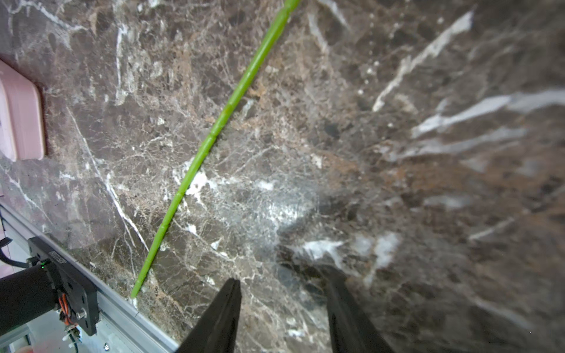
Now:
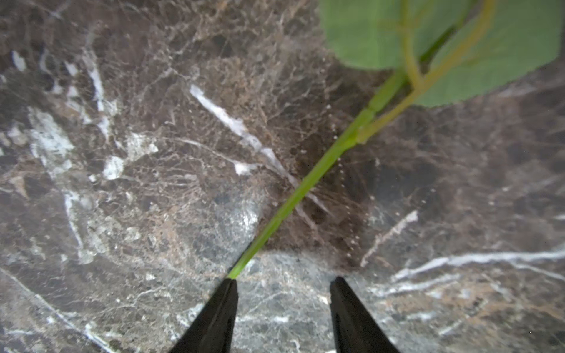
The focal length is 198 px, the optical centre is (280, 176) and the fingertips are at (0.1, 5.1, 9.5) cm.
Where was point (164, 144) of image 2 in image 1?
out of view
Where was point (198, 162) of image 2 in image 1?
out of view
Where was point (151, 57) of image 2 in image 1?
out of view
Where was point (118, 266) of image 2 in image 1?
[140, 107]
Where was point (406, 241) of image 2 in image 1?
[446, 67]
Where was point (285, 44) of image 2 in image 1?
out of view
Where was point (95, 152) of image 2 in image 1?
out of view
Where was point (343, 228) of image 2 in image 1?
[360, 50]
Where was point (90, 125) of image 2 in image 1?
out of view
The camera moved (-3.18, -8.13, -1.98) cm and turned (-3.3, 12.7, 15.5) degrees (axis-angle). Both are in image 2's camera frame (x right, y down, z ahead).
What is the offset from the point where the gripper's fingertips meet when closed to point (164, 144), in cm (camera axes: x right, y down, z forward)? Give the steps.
Same point in image 1: out of view, so can't triangulate
Estimated depth ≈ 10.5 cm
Right of the camera = (x − centre x) × depth ÷ focal length = (164 − 280) × 10.5 ÷ 198 = -6.2 cm
Down from the camera = (y − centre y) × depth ÷ focal length = (144 − 176) × 10.5 ÷ 198 = -1.7 cm
Offset = (right, down, depth) − fingertips = (-6.2, -1.7, 10.5) − (0.1, 5.1, 9.5) = (-6.3, -6.8, 1.0) cm
Is that point where the fingertips would close? no
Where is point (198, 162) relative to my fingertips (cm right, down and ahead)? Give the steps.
Same point in image 1: out of view, so can't triangulate
Estimated depth ≈ 10.4 cm
Right of the camera = (x − centre x) × depth ÷ focal length = (198 − 280) × 10.4 ÷ 198 = -4.3 cm
Down from the camera = (y − centre y) × depth ÷ focal length = (162 − 176) × 10.4 ÷ 198 = -0.7 cm
Offset = (right, down, depth) − fingertips = (-4.3, -0.7, 10.4) − (0.1, 5.1, 9.5) = (-4.4, -5.8, 0.9) cm
Is that point where the fingertips would close? no
